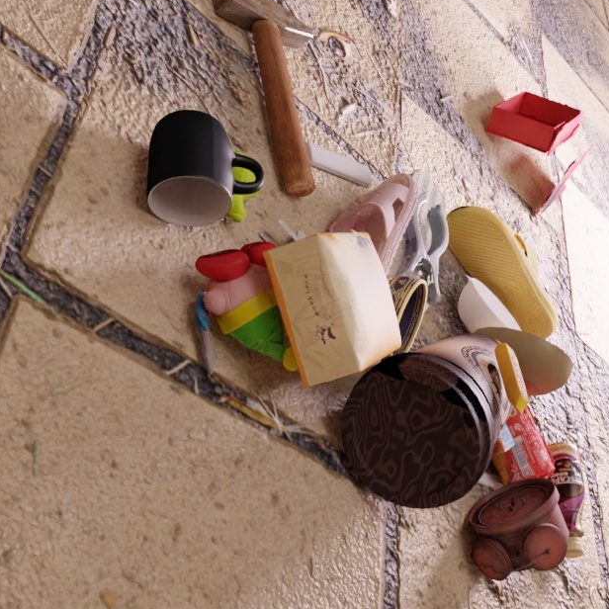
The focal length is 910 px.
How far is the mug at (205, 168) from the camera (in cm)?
95.2
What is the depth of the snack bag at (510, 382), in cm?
106.1
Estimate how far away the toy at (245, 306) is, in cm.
93.2
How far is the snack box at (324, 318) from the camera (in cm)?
97.8
